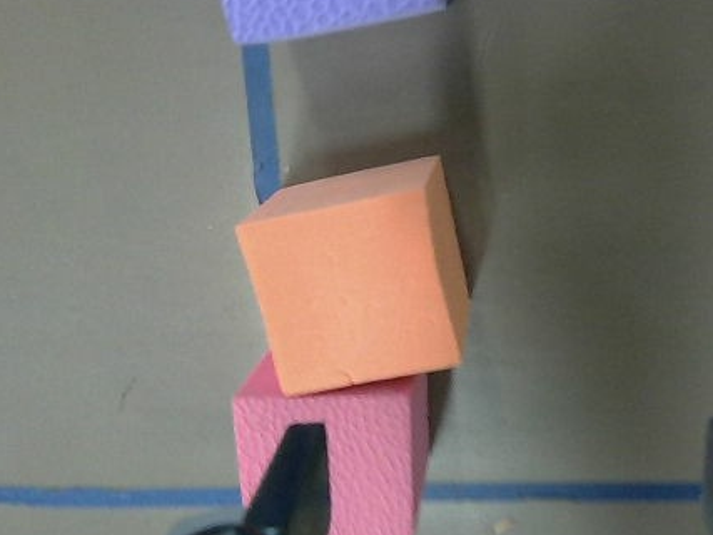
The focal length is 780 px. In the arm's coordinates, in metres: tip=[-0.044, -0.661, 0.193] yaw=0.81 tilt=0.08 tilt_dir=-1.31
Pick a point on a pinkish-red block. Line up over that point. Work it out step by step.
Pinkish-red block: pixel (374, 422)
Spot straight below the gripper: (515, 254)
Offset right in the image ≈ -0.047 m
Offset up in the image ≈ -0.043 m
Image right, in the arm's axes = (cos(yaw), sin(yaw)) = (cos(0.81), sin(0.81)) = (0.689, 0.724)
Image up, in the arm's axes = (-sin(yaw), cos(yaw)) = (-0.724, 0.689)
Move = offset right * image right + offset up * image up = -0.047 * (0.689, 0.724) + (-0.043) * (-0.724, 0.689) = (-0.001, -0.064) m
Goal = tip + move = (-0.044, -0.661) + (-0.001, -0.064) = (-0.045, -0.725) m
Distance to move = sqrt((-0.001)^2 + (-0.064)^2) = 0.064 m
Lined up before moving (within 0.02 m)? 0.064 >= 0.02, so no
